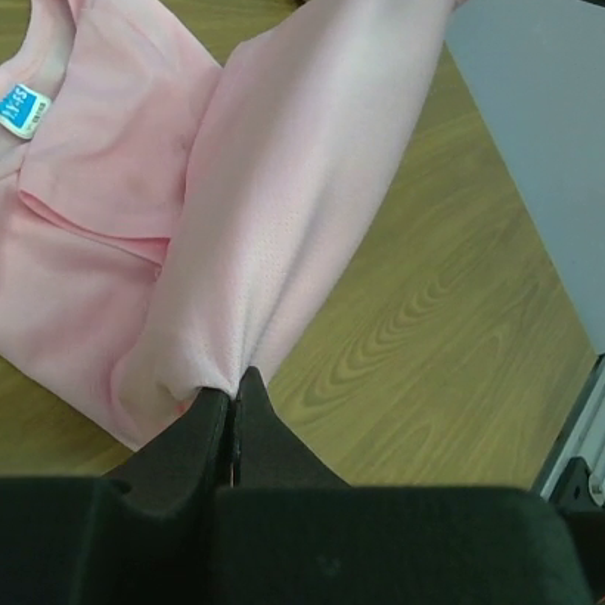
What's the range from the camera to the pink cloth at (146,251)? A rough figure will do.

28 centimeters.

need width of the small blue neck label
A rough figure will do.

2 centimeters.

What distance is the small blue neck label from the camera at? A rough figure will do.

28 centimeters.

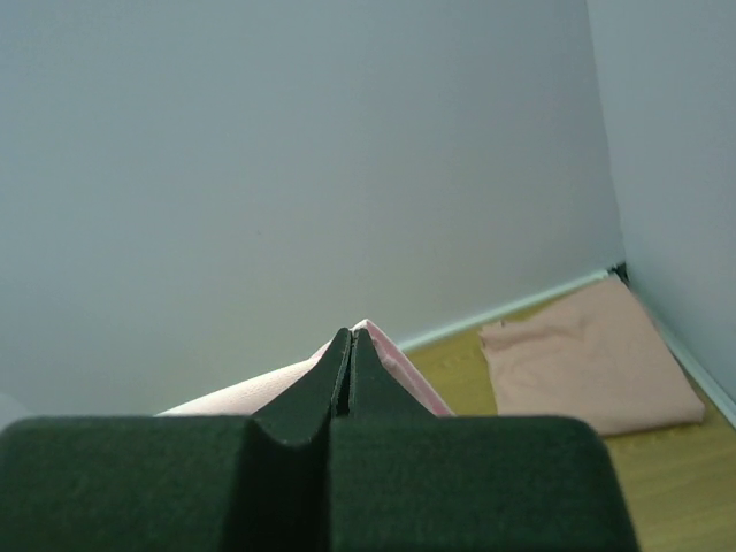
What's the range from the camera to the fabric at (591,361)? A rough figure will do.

63 centimeters.

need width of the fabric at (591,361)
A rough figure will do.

24 centimeters.

